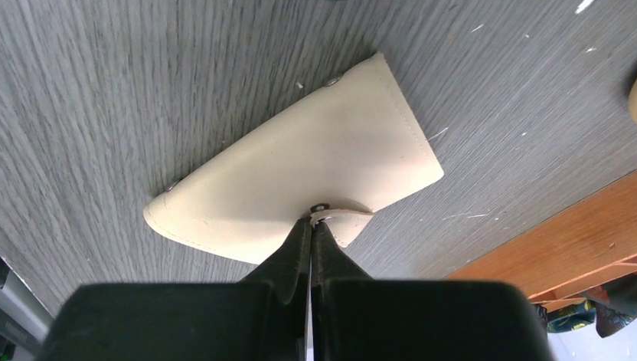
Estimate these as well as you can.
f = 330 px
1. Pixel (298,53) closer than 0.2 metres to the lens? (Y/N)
Y
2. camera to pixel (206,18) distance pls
I'd say 0.082 metres.
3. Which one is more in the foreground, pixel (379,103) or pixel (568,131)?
The closer one is pixel (379,103).
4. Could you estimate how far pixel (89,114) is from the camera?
Around 0.096 metres.
